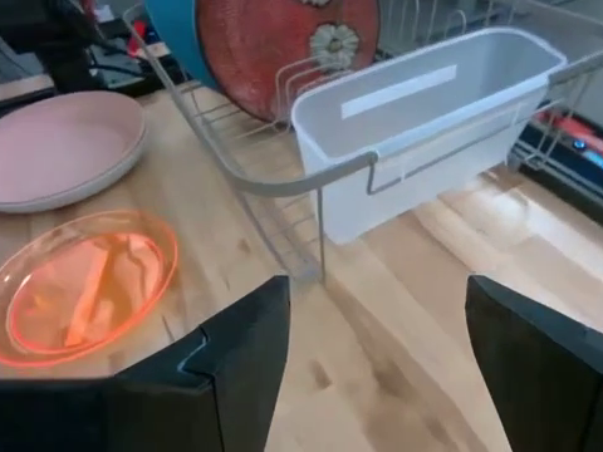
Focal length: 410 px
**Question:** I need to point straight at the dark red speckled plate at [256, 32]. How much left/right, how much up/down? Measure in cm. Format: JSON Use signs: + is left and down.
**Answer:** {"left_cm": 11.4, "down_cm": -9.3}

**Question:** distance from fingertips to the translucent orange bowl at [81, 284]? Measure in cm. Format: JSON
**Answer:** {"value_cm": 34.4}

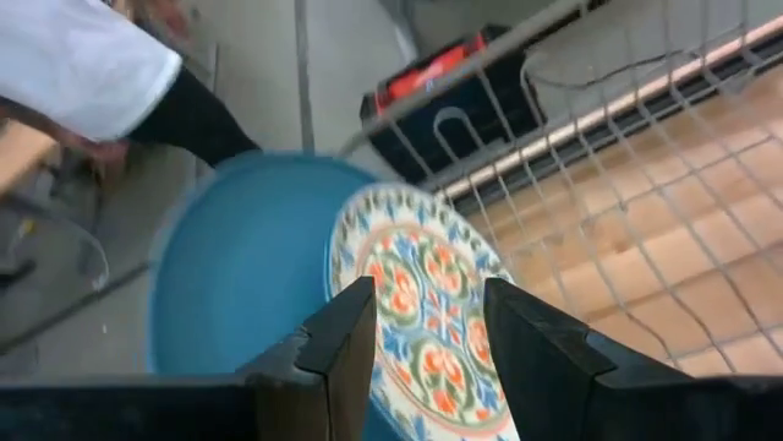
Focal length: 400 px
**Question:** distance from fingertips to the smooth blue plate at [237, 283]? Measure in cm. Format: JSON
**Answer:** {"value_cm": 13.8}

